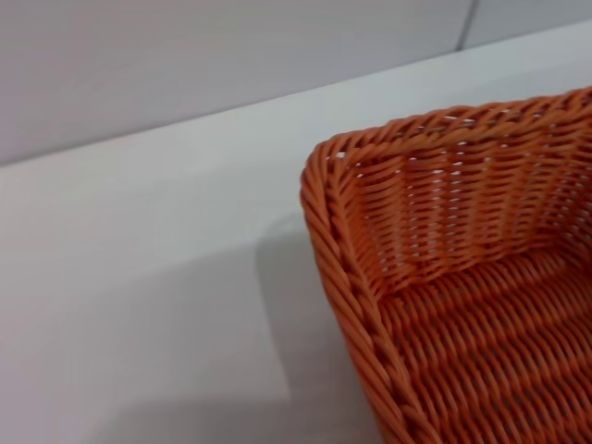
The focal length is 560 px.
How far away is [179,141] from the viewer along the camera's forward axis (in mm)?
403

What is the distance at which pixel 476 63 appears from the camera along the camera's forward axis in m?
0.469

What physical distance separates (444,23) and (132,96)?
9.62 inches

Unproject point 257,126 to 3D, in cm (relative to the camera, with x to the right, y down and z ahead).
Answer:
(-2.4, -7.2, 41.5)

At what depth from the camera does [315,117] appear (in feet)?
1.389

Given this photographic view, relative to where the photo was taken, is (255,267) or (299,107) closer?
(255,267)

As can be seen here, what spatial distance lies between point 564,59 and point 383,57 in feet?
0.528

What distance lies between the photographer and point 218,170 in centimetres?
38.5

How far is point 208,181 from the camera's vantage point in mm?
378

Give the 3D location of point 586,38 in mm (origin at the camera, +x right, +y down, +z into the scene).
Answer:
(264, -166, 505)

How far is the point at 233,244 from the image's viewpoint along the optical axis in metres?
0.346

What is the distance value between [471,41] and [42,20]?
332 millimetres

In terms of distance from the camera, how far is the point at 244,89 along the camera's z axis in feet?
1.363

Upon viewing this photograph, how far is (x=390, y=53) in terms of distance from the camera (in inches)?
17.54

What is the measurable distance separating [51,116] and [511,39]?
14.89 inches

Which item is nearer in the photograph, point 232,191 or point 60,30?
point 60,30

